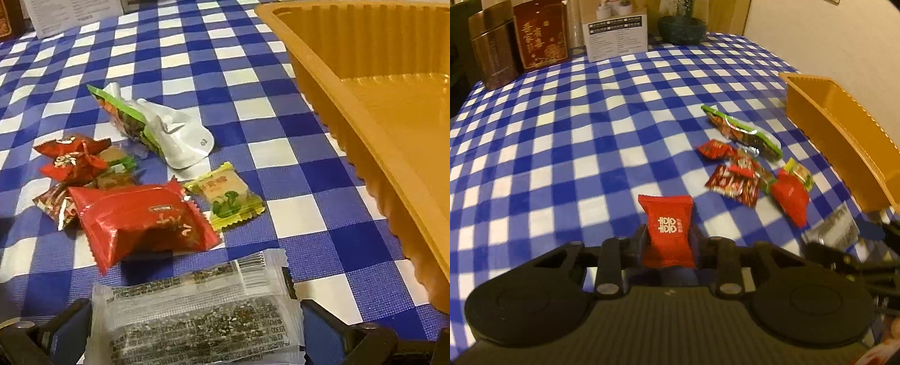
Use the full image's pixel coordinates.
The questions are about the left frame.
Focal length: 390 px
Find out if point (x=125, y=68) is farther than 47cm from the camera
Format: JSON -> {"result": false}
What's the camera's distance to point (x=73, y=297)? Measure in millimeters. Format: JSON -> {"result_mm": 179}
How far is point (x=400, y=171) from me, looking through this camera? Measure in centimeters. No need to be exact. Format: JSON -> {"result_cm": 14}
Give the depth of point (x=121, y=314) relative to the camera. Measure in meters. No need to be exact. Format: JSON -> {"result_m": 0.12}
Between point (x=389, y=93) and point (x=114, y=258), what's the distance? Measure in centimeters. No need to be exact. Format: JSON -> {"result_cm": 25}
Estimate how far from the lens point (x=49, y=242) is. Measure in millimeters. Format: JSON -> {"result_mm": 208}
